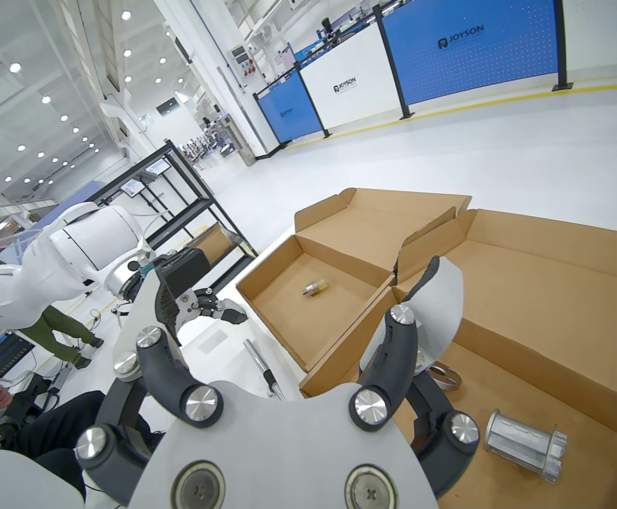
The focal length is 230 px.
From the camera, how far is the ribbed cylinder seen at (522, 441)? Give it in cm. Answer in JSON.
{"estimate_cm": 19}

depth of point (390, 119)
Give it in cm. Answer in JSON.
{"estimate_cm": 305}

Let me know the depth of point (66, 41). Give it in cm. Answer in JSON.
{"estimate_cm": 278}

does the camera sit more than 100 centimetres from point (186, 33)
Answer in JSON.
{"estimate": true}

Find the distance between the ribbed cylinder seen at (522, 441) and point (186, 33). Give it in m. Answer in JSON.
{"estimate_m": 4.14}

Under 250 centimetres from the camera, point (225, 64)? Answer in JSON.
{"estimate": false}

